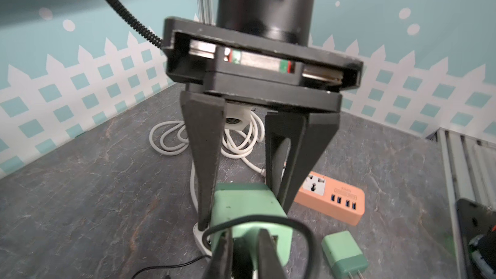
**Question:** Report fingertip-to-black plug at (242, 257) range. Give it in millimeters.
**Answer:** 9

